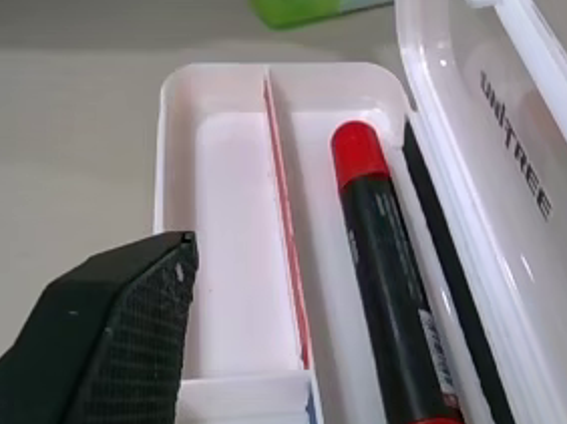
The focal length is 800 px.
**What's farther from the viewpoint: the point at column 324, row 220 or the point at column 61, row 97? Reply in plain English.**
The point at column 61, row 97, by depth.

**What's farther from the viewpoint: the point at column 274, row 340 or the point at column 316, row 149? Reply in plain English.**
The point at column 316, row 149, by depth.

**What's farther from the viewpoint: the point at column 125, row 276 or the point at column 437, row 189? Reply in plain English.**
The point at column 437, row 189, by depth.

